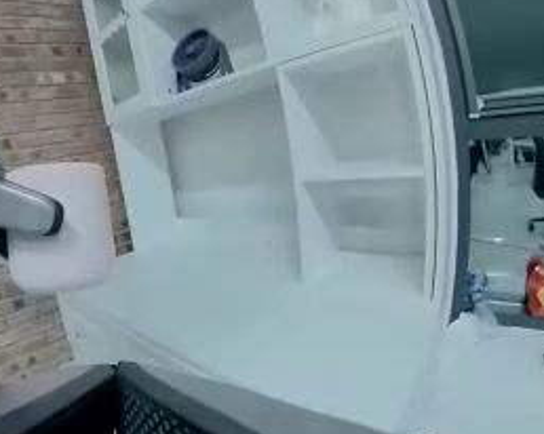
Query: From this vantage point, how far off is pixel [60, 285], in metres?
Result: 0.174 metres
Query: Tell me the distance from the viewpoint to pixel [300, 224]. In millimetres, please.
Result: 791 millimetres
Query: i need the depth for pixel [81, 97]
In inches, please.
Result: 42.1 inches
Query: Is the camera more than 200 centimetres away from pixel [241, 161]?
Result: no
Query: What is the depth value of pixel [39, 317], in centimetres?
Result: 92.9 centimetres
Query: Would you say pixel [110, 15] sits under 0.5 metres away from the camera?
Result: no
